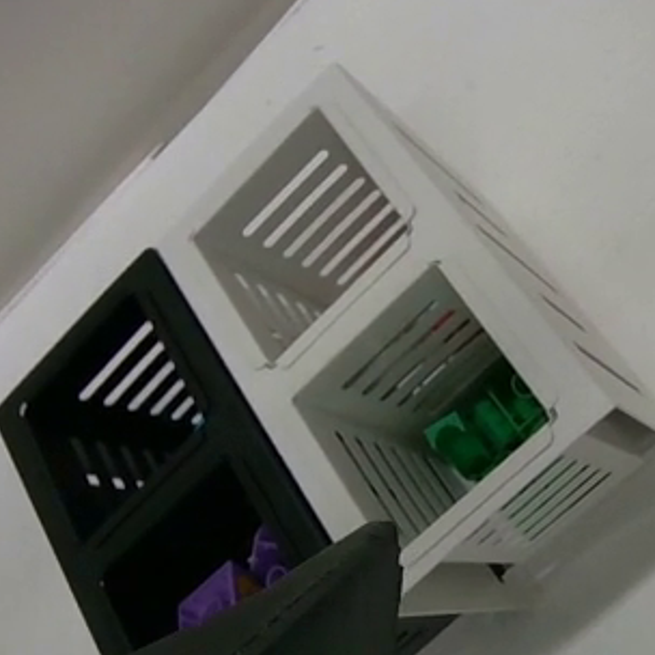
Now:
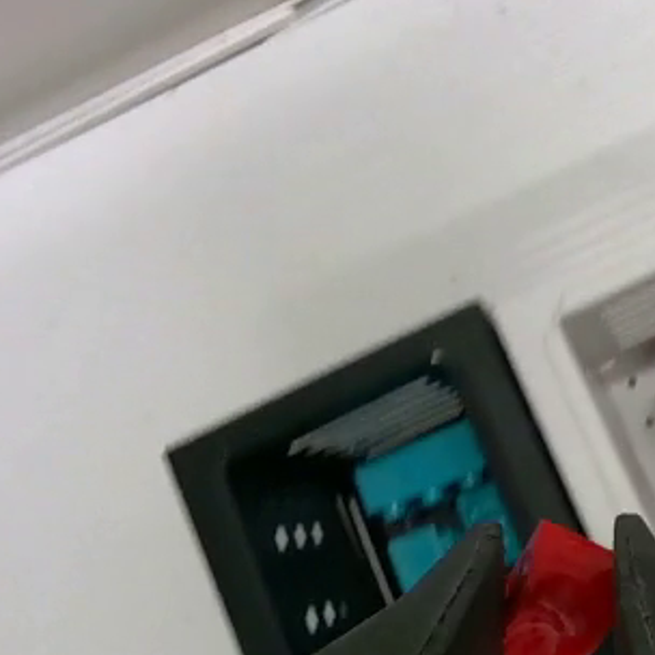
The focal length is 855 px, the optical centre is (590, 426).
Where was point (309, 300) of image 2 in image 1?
hidden
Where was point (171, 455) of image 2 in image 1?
out of view
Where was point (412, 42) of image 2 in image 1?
[218, 146]
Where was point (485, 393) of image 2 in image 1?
[162, 304]
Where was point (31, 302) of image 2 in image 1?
hidden
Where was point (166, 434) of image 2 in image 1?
hidden
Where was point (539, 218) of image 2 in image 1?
hidden
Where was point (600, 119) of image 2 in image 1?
hidden
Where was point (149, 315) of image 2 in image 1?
hidden
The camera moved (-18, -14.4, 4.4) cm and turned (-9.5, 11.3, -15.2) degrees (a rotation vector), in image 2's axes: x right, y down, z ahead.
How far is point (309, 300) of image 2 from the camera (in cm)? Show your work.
In image 1: hidden, so can't triangulate
Estimated depth ~ 39.0 cm
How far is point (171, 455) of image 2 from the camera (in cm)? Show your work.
In image 1: out of view, so can't triangulate
Estimated depth ~ 25.3 cm
